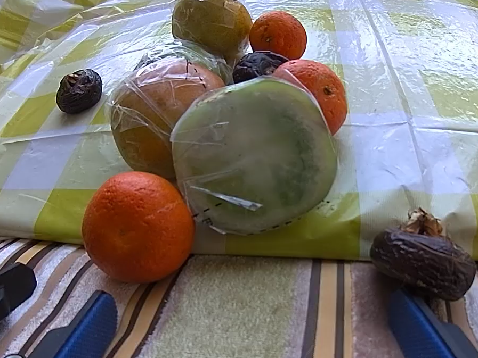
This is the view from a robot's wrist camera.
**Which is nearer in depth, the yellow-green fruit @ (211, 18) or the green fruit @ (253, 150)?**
the green fruit

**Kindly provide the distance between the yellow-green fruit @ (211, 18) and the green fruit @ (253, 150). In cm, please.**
12.2 centimetres

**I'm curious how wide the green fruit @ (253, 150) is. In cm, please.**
6.1 centimetres

